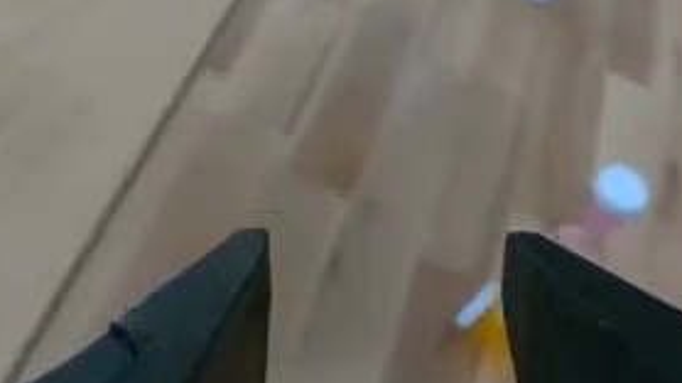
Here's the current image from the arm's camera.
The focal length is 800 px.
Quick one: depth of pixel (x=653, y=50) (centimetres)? 55.5
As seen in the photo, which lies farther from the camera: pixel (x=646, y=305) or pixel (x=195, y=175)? pixel (x=195, y=175)
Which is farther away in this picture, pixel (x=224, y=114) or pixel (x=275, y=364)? pixel (x=224, y=114)
